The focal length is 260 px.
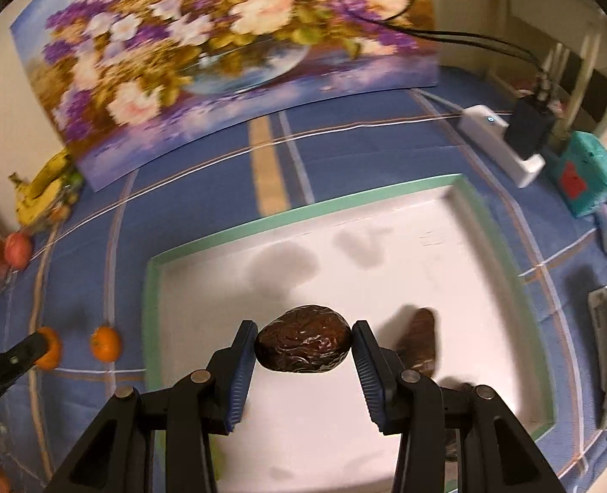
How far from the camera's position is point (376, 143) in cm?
26.3

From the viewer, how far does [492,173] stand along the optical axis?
0.23m

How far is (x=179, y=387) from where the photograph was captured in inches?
2.58

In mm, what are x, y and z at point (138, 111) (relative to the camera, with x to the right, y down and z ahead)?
(-225, -189, 270)

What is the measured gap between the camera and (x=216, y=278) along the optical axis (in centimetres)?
21.6

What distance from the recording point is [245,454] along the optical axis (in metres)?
0.14

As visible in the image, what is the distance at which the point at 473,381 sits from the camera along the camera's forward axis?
0.14 m

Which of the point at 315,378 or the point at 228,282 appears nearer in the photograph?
the point at 315,378

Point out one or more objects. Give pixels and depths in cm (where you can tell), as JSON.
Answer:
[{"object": "teal plastic box", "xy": [585, 181]}, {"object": "dark brown wrinkled oval fruit", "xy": [302, 338], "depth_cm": 10.2}]

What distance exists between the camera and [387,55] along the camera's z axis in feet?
0.90

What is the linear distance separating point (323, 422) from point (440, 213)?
19.7 centimetres

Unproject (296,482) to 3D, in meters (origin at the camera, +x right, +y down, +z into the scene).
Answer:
(-0.005, 0.168, 0.130)

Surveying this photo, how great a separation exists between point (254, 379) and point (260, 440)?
0.05 meters

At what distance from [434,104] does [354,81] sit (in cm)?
11.6

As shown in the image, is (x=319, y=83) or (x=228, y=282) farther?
(x=319, y=83)

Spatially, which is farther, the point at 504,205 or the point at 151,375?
the point at 504,205

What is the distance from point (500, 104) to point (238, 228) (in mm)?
448

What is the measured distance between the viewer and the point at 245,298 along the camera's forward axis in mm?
204
